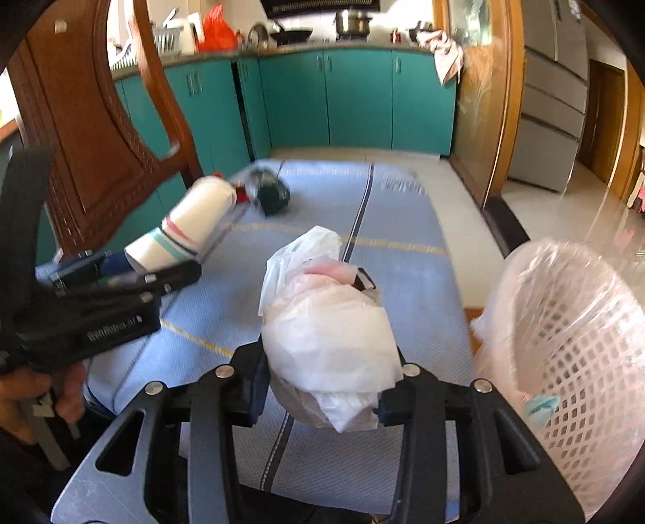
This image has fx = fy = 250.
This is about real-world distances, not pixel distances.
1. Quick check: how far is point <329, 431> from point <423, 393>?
Somewhere around 9.8 cm.
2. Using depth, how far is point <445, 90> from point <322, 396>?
Close to 171.3 cm.
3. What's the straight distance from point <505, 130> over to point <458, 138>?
Roughly 56.5 cm.
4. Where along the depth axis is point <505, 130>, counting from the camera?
74.0 cm.
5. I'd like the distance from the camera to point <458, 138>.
It's about 125.7 cm away.
